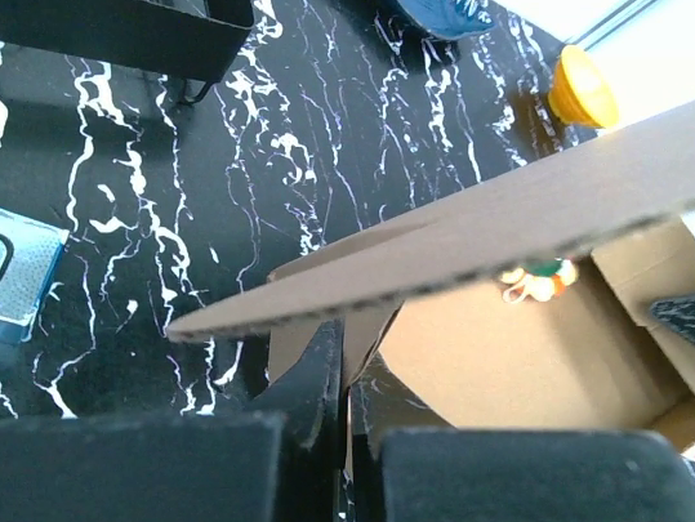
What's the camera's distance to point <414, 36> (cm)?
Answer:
54.3 centimetres
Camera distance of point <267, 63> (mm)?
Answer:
398 millimetres
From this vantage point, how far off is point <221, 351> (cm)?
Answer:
29.0 centimetres
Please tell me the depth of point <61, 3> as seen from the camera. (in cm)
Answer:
24.3 centimetres
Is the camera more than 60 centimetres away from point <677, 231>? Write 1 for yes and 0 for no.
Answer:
0
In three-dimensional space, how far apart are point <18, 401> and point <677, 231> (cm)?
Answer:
38.7 centimetres
